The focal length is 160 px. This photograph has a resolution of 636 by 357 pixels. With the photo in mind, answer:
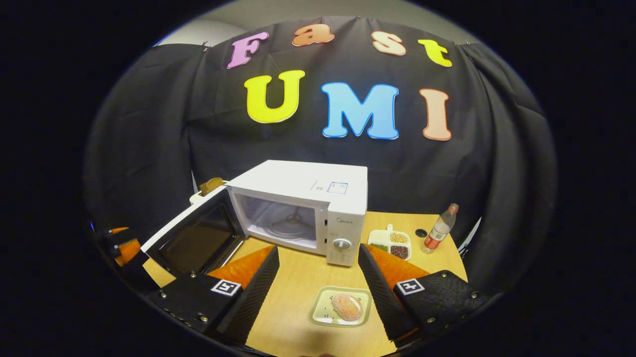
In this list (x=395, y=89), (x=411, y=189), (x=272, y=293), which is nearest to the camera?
(x=272, y=293)

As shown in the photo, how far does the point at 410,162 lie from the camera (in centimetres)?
63.0

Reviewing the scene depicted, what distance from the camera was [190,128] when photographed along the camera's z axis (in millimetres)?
709

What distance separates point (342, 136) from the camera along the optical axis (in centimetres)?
65.1

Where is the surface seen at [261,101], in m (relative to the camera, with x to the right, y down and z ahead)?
(-0.275, -0.430, 0.635)

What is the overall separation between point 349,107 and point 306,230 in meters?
0.568

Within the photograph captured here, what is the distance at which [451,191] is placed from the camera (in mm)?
618

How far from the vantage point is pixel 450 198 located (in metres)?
0.632

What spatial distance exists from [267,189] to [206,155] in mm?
698

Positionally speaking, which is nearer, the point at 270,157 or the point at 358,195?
the point at 358,195

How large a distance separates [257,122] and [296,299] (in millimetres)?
805

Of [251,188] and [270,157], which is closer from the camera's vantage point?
[251,188]

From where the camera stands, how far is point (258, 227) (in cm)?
51.2

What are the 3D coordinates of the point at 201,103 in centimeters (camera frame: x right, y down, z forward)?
(-70.3, -53.0, 65.1)

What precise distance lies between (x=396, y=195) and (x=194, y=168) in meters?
1.151

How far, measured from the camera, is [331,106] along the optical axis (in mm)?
607

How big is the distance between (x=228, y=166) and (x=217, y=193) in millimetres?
511

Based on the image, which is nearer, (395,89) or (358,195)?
(358,195)

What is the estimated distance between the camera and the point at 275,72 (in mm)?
568

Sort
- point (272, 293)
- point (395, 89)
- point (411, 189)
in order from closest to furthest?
1. point (272, 293)
2. point (395, 89)
3. point (411, 189)

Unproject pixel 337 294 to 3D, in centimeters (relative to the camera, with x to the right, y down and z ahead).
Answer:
(4.7, 33.0, 31.1)

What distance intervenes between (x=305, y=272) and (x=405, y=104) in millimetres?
805

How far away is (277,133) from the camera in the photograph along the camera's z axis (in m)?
0.693
